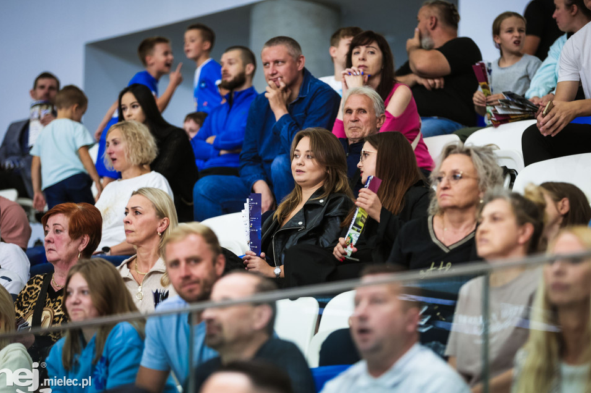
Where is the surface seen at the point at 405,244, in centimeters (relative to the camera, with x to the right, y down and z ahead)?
(40, 18, 557)

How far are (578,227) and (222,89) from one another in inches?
293

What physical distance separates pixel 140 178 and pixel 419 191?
2887mm

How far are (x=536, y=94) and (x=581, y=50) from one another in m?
1.21

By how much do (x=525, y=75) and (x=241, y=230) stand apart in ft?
7.43

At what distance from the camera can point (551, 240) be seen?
3722mm

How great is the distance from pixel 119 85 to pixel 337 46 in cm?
838

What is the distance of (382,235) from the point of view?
599cm

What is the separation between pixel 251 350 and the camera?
377 centimetres

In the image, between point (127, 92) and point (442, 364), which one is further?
point (127, 92)

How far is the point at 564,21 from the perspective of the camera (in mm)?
8313

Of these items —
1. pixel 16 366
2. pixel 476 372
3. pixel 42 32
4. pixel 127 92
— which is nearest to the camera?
pixel 476 372

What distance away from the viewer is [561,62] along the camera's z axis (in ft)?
24.6

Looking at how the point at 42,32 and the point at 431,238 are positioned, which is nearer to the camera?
the point at 431,238

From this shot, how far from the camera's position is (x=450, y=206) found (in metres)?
5.38

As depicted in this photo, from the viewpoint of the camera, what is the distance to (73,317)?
17.6ft

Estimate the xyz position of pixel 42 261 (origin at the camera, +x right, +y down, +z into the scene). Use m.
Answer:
(-1.67, 0.43, 10.05)

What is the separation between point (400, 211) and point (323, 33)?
825 centimetres

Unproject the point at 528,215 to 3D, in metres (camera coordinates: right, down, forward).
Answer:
(0.66, 0.05, 4.29)

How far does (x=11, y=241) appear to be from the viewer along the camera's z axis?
9.27 m

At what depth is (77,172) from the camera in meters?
11.0

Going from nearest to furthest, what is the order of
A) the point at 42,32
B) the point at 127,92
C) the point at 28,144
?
1. the point at 127,92
2. the point at 28,144
3. the point at 42,32

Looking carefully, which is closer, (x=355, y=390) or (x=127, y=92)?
(x=355, y=390)
